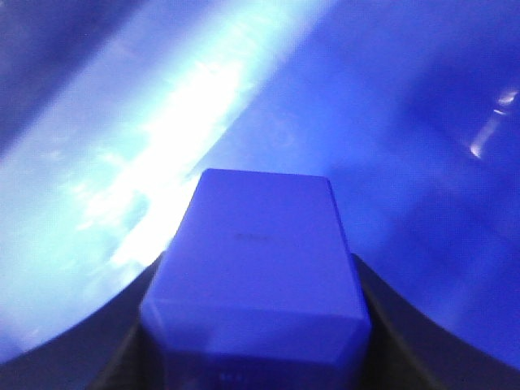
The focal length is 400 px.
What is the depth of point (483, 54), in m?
0.253
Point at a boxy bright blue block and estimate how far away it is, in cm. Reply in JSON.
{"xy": [253, 305], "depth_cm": 8.0}
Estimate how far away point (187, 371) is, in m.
0.079
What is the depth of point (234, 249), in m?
0.097
